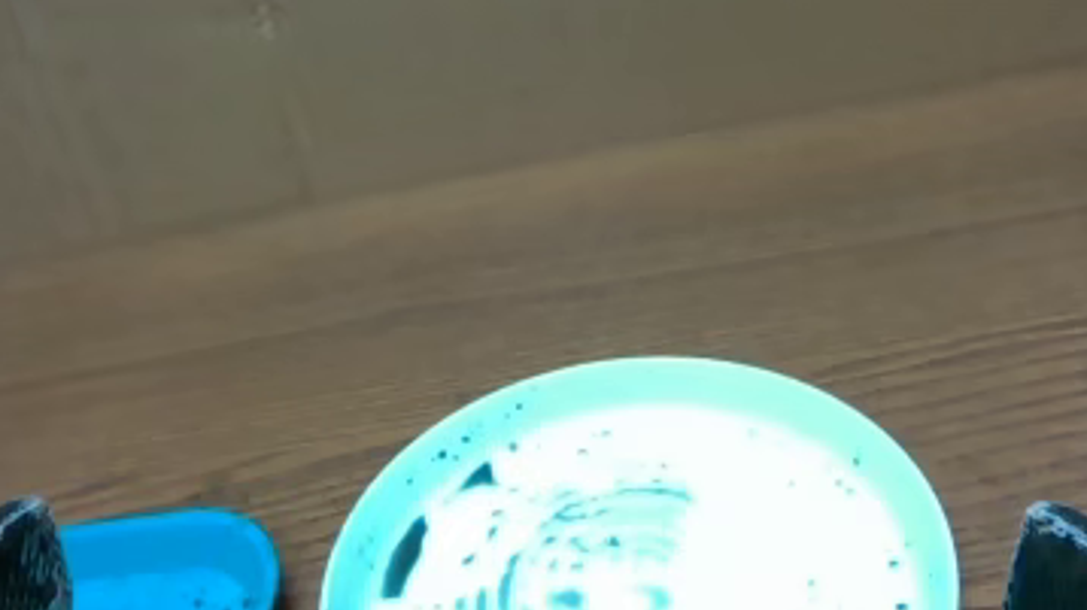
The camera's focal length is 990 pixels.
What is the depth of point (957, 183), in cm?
50.3
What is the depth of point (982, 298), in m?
0.413
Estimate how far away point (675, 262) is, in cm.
49.3
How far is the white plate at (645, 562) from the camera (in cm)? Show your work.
Physical size ≈ 18.9 cm
Edges: (335, 550), (951, 550)
Apparent size = 951 − 335 = 616 px
Distance = focal length × physical size ÷ apparent size = 990 × 18.9 ÷ 616 = 30.4 cm
